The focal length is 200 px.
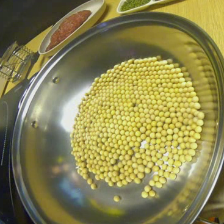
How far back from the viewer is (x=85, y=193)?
222 millimetres

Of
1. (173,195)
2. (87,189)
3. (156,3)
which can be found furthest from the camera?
(156,3)

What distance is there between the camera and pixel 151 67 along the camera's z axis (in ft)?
0.75

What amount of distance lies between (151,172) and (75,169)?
4.46 inches

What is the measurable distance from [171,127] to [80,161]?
0.13 m

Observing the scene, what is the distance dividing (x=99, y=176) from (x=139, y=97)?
11.1 cm

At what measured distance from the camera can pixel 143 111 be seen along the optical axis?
0.697ft

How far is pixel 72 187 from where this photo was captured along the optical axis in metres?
0.24

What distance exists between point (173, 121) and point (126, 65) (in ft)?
0.37

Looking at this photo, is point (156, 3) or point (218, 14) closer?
point (218, 14)

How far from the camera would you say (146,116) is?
0.21 metres

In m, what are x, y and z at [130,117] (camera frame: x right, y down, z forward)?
(0.022, 0.007, 0.220)

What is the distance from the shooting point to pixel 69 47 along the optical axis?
26.0 cm

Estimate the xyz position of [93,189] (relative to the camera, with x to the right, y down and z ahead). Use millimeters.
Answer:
(-30, 98, 220)

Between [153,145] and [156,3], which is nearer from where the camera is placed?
[153,145]

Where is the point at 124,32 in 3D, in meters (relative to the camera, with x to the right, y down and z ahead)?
(0.004, -0.108, 0.225)

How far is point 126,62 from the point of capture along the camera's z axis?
255 mm

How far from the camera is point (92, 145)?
0.788 ft

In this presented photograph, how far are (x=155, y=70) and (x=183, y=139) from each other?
3.96 inches

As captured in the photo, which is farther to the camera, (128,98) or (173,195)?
(128,98)

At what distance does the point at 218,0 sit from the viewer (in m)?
0.26

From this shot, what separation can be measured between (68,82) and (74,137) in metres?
0.09

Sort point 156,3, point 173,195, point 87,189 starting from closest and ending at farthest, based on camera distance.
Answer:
1. point 173,195
2. point 87,189
3. point 156,3
